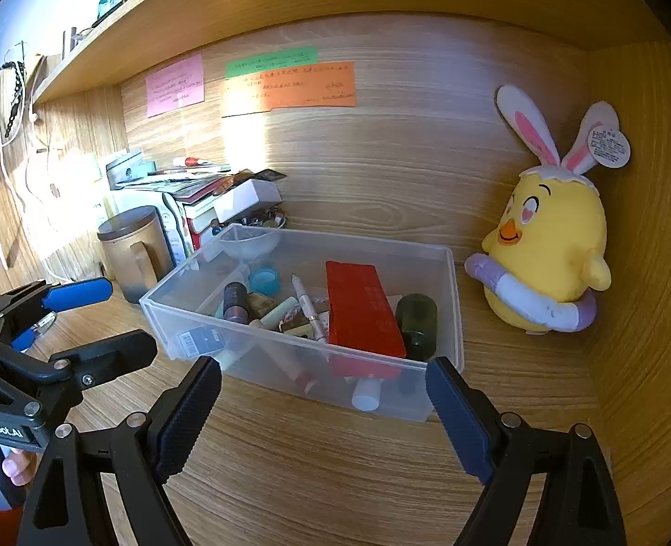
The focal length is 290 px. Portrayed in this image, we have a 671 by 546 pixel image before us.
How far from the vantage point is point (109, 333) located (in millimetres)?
275

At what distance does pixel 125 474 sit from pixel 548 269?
0.966 ft

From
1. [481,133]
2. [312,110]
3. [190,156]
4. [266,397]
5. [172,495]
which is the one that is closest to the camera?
[172,495]

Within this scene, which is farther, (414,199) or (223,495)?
(414,199)

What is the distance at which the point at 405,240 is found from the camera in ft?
1.32

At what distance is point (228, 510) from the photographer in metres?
0.13

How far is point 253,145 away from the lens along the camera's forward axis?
0.39 m

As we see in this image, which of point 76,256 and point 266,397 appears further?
point 76,256

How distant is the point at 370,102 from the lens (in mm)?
316

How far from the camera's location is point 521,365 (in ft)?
0.76

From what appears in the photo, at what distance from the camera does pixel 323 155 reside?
371mm

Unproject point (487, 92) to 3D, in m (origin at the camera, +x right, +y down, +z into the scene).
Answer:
(0.188, -0.221, 0.261)

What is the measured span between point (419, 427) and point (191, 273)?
257 millimetres

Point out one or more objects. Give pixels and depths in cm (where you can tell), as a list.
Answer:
- pen (306, 307): 27.8 cm
- blue tape roll (266, 279): 33.2 cm
- red packet (360, 302): 24.0 cm
- clear plastic bin (454, 302)
- lidded tan mug (135, 251): 26.5 cm
- dark green jar (416, 319): 24.2 cm

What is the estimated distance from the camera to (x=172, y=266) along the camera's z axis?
357 mm

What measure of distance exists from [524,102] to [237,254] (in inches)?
15.66

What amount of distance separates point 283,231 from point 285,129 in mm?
164

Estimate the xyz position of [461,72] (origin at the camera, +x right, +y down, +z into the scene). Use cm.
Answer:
(15.6, -24.4, 25.9)
